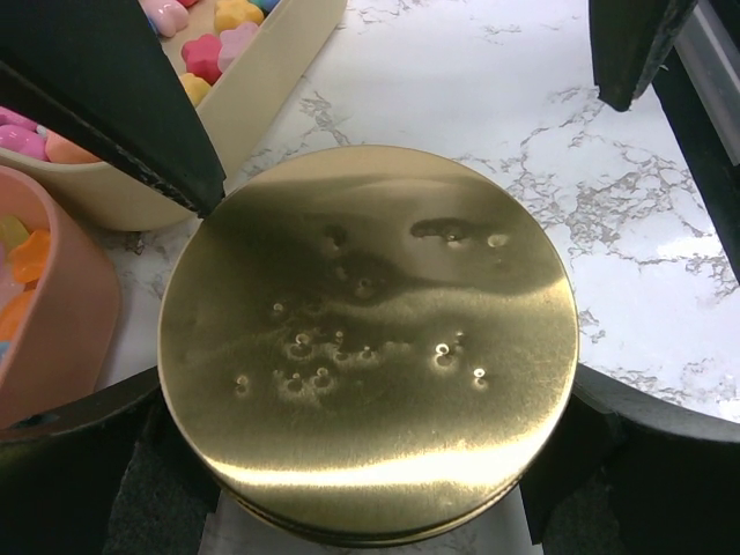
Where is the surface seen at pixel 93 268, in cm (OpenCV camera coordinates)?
(-8.9, -0.3, 14.1)

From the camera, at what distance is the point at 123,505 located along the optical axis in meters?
0.075

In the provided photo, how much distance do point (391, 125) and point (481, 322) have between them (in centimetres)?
14.2

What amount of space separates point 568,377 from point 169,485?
8.0cm

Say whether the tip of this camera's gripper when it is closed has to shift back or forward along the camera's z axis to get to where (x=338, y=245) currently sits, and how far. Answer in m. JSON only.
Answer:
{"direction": "back", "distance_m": 0.056}

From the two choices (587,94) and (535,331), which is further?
(587,94)

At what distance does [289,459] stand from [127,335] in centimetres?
11.2

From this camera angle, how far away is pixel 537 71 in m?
0.220

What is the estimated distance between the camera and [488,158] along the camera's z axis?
7.64 inches

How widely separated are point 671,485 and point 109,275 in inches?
6.35

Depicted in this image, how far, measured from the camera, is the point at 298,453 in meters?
0.074

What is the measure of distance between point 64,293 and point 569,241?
17.1 cm

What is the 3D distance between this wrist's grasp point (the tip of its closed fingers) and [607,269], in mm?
93

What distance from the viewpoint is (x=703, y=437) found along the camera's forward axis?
0.060m

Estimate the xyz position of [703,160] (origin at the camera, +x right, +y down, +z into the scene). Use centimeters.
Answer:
(15.2, -5.5, 20.9)

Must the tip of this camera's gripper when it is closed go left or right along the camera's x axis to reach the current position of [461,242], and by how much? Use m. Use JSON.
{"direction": "right", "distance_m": 0.019}

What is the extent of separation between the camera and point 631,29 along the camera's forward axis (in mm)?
78

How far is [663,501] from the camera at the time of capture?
63 millimetres

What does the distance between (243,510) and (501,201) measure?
0.113 meters

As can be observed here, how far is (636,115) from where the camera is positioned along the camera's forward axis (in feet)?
0.677

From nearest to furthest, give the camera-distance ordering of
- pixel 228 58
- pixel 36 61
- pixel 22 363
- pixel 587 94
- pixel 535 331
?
pixel 36 61
pixel 535 331
pixel 22 363
pixel 228 58
pixel 587 94

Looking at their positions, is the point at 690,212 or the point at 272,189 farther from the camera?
the point at 690,212

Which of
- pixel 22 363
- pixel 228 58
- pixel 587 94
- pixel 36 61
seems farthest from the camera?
pixel 587 94

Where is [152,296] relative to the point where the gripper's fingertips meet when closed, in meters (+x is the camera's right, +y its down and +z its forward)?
(-0.080, -0.012, 0.016)

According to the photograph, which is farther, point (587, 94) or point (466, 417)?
point (587, 94)

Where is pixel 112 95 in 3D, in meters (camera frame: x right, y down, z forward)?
(-0.044, -0.031, 0.075)

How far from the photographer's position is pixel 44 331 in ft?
0.391
